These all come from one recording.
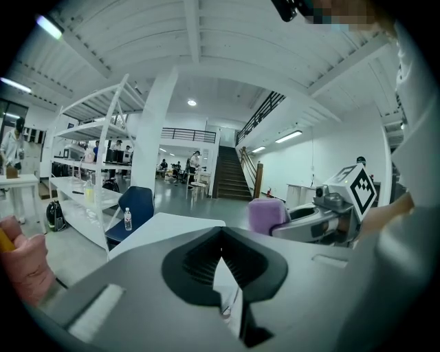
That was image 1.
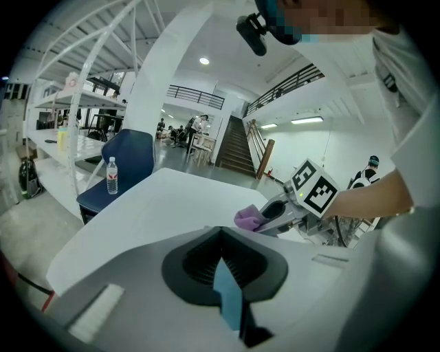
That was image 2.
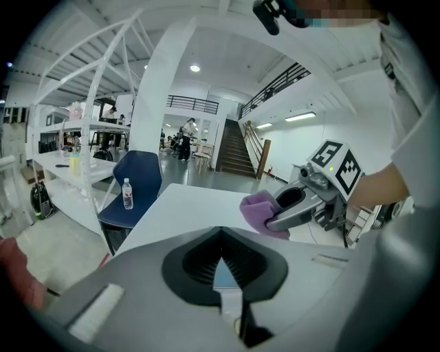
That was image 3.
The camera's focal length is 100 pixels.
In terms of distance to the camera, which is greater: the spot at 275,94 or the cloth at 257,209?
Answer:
The spot at 275,94.
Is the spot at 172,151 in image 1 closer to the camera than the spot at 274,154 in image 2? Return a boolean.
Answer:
False
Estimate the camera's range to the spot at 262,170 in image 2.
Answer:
Roughly 286 centimetres.
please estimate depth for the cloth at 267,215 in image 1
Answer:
Roughly 15 centimetres.
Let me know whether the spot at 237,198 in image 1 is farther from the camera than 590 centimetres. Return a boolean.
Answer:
False
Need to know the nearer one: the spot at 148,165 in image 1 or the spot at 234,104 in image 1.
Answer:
The spot at 148,165 in image 1.
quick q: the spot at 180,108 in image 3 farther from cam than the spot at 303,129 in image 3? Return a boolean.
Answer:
True
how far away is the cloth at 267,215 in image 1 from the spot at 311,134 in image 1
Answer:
Roughly 346 centimetres.
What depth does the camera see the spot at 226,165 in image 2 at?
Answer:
Roughly 289 centimetres.
